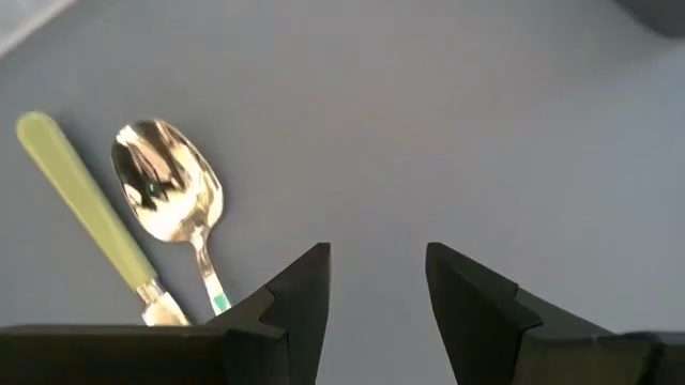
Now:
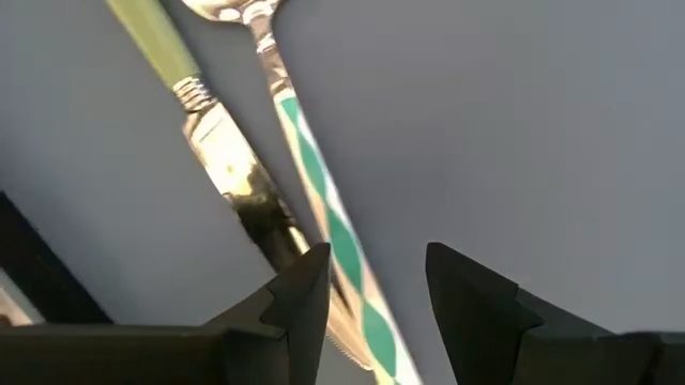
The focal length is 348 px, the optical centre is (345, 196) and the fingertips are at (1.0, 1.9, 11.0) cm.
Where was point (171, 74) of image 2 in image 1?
[135, 280]
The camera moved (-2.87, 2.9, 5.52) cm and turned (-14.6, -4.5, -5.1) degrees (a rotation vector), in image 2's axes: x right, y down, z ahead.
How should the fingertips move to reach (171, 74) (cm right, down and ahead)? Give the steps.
Match in image 1: (135, 280)
Lens distortion: small
Without the rotation = (135, 280) rotated by (14.6, 4.5, 5.1) degrees = (172, 172)
Disparity in y = 172 - 74 = 98 px
Pixels from centre = 172 - 196 = -24 px
Depth = (focal length × move down - pixels from centre × move ahead) / disparity = (348 × 2.9 - (-24) × 5.52) / 98 = (1009.2 - (-132.48)) / 98 = 1141.68 / 98 = 11.6 cm
Right of the camera = (x - centre x) × depth / focal length = (171 - 345) × 11.6 / 348 = -5.8 cm
Down from the camera = (y - centre y) × depth / focal length = (74 - 196) × 11.6 / 348 = -4.1 cm
From the fingertips = (right, down, depth) - fingertips = (-5.8, -4.1, 11.6) - (1.0, 1.9, 11.0) = (-6.8, -6.0, 0.6) cm
Between the fingers? no
